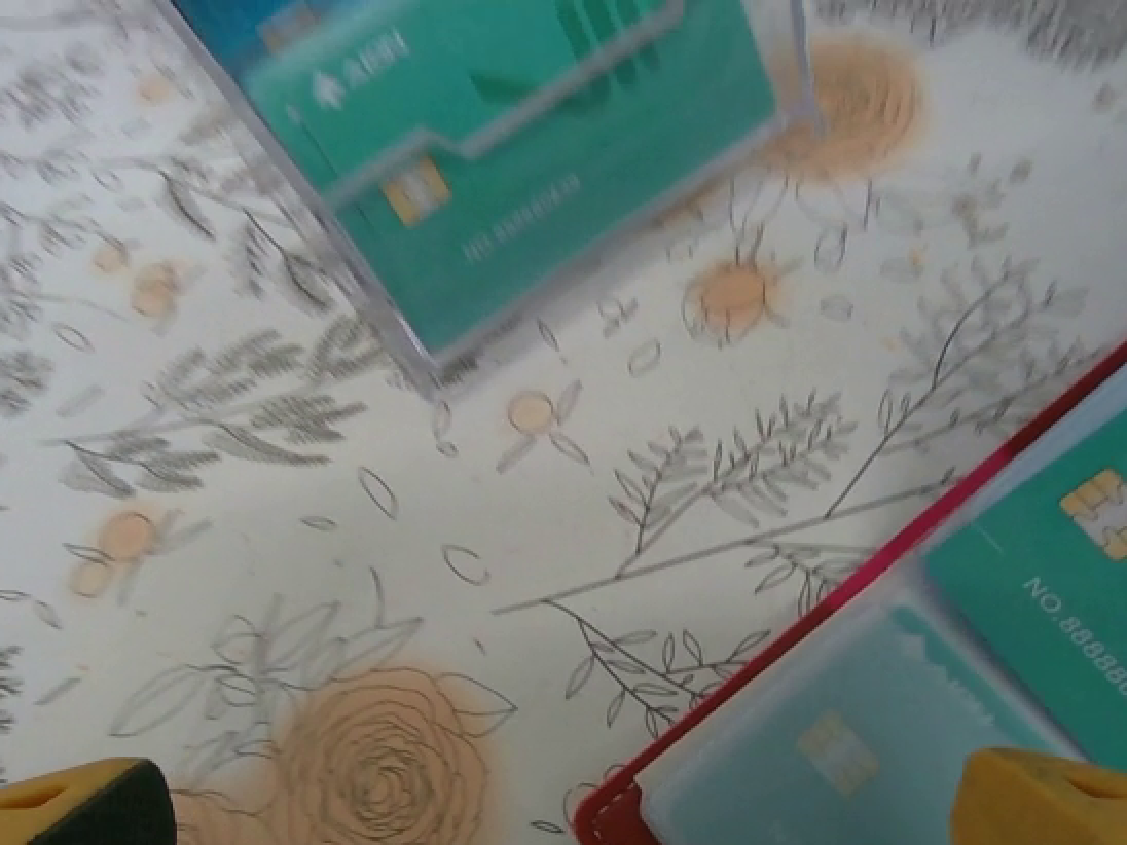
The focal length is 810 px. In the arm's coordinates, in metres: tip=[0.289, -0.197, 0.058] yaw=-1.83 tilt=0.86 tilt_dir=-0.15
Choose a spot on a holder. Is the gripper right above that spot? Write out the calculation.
Holder: at (613, 833)
Going straight down, the gripper lands at: (595, 808)
Offset right in the picture ≈ 0.002 m
Offset up in the picture ≈ -0.004 m
Picture right, in the arm's axes = (cos(yaw), sin(yaw)) = (cos(-1.83), sin(-1.83)) = (-0.256, -0.967)
Picture up, in the arm's axes = (-sin(yaw), cos(yaw)) = (0.967, -0.256)
Move = offset right × picture right + offset up × picture up = 0.002 × (-0.256, -0.967) + (-0.004) × (0.967, -0.256) = (-0.004, -0.001) m
New position = tip + move = (0.289, -0.197) + (-0.004, -0.001) = (0.285, -0.198) m
Distance to move = √((-0.004)² + (-0.001)²) = 0.004 m
Lined up (within 0.02 m)? 0.004 < 0.02, so yes
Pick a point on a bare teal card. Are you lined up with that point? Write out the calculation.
Bare teal card: at (1107, 535)
Going straight down, the gripper lands at: (595, 808)
Offset right in the picture ≈ 0.078 m
Offset up in the picture ≈ 0.035 m
Picture right, in the arm's axes = (cos(yaw), sin(yaw)) = (cos(-1.83), sin(-1.83)) = (-0.256, -0.967)
Picture up, in the arm's axes = (-sin(yaw), cos(yaw)) = (0.967, -0.256)
Move = offset right × picture right + offset up × picture up = 0.078 × (-0.256, -0.967) + 0.035 × (0.967, -0.256) = (0.014, -0.084) m
New position = tip + move = (0.289, -0.197) + (0.014, -0.084) = (0.303, -0.281) m
Distance to move = √(0.014² + (-0.084)²) = 0.085 m
Lined up (within 0.02 m)? 0.085 ≥ 0.02, so no
